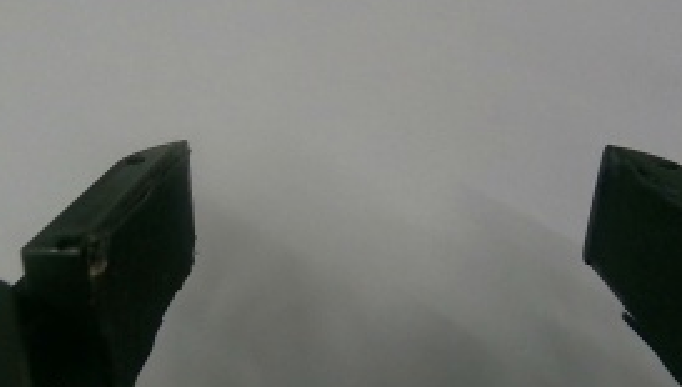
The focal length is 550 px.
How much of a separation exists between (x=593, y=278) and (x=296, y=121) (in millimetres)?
94

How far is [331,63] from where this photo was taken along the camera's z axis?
181 mm

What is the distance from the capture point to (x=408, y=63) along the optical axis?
18.6 cm

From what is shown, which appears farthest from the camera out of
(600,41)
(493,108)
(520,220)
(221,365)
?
(600,41)

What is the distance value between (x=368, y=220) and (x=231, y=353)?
0.049 m

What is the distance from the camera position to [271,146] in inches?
6.22

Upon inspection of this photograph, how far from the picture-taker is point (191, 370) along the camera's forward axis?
0.122 meters

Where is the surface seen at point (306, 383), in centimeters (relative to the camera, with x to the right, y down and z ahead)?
(-0.8, 4.2, 12.3)

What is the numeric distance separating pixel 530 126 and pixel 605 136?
0.026 metres

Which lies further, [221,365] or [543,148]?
[543,148]

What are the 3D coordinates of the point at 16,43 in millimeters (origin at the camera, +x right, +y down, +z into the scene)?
(-104, -48, 168)

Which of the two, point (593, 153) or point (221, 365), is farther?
point (593, 153)

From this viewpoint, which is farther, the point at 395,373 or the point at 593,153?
the point at 593,153

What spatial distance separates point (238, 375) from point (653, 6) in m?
0.222

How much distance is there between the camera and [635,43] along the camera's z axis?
8.23 inches

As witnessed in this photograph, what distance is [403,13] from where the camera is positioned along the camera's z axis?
0.201m

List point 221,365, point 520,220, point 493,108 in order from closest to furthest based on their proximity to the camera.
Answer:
point 221,365
point 520,220
point 493,108

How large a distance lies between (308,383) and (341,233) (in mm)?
39

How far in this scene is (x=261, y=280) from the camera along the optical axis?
0.442 feet

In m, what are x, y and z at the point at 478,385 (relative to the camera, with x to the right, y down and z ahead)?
(0.031, 0.044, 0.128)

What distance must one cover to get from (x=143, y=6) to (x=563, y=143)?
15.0 centimetres

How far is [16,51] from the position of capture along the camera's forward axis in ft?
0.547

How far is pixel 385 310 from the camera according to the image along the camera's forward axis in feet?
0.442
